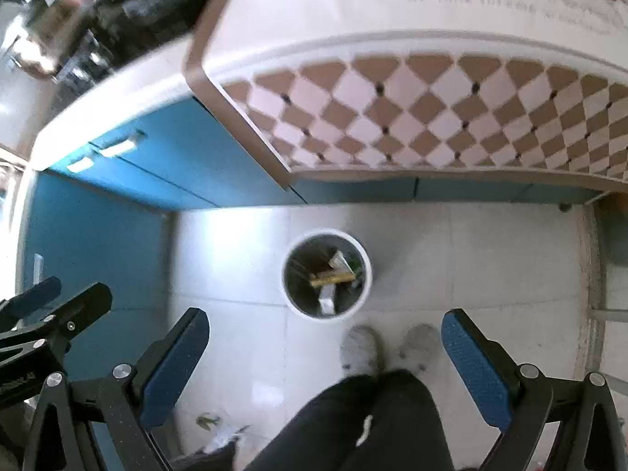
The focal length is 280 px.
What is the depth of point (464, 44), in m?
0.220
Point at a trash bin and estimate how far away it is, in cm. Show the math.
Pixel: (365, 261)
Endpoints: (319, 230), (332, 320)
Span in the image = √((332 − 319)² + (320 − 230)²) = 91 px
Real span ≈ 24.6 cm
Depth = focal length × real span ÷ span in the image = 280 × 24.6 ÷ 91 = 75.7 cm
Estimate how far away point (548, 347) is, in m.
0.744
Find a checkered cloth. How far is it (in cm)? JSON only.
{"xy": [440, 117], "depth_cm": 34.3}
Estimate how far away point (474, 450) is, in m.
0.720
